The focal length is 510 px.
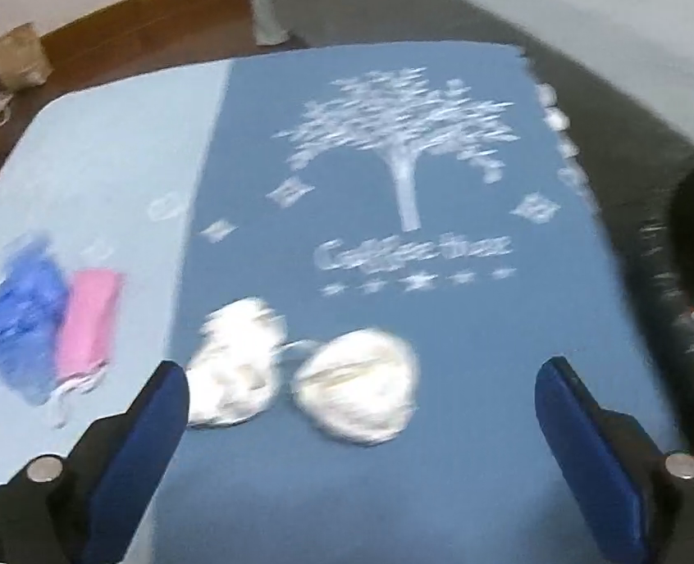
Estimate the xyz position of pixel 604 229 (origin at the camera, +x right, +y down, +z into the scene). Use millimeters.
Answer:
(193, -36, 340)

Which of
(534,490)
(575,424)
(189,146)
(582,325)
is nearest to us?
(575,424)

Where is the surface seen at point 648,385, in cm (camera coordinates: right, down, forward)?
(18.1, 6.8, 26.2)

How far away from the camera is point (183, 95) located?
494mm

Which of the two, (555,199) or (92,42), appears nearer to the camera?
(555,199)

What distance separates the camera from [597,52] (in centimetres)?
60.1

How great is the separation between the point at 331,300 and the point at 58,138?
15.28 inches

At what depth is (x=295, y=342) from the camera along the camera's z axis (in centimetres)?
30.8

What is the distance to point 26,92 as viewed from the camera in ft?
5.580

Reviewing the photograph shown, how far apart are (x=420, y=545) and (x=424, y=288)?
0.162m

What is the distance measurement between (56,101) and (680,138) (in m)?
0.794

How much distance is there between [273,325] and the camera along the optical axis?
310 millimetres

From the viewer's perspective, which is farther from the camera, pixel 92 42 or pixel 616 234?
pixel 92 42

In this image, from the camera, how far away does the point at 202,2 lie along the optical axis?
6.289ft

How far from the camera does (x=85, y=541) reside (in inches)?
2.52

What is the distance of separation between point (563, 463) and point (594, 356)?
0.699ft

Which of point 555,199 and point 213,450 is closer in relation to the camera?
point 213,450

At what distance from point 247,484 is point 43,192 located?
35.9 cm

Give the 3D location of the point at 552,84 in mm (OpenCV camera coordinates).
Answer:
(311, -293, 671)

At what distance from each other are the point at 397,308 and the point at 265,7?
162.0 centimetres

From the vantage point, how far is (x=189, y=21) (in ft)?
6.228

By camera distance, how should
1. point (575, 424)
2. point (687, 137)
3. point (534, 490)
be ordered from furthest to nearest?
point (687, 137) > point (534, 490) > point (575, 424)

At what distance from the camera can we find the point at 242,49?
165.8cm
